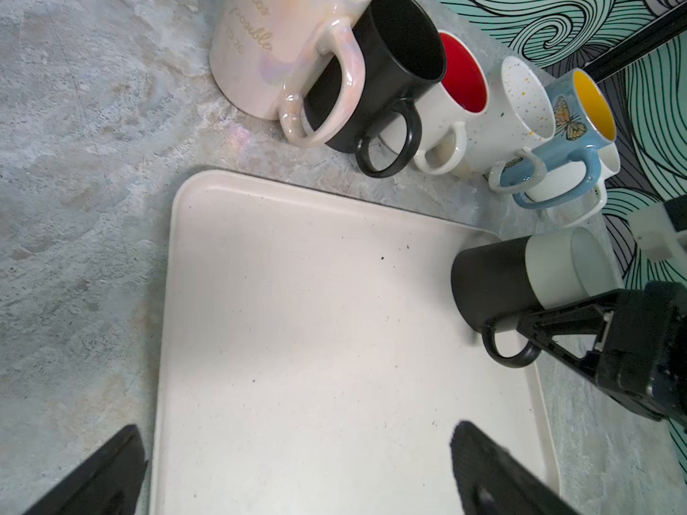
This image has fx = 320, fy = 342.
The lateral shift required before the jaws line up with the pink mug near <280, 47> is 0.7 centimeters left.
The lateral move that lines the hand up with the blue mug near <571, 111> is 28.7 centimeters right.
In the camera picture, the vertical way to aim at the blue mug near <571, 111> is up.
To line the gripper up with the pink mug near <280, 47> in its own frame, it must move 10.9 centimeters up.
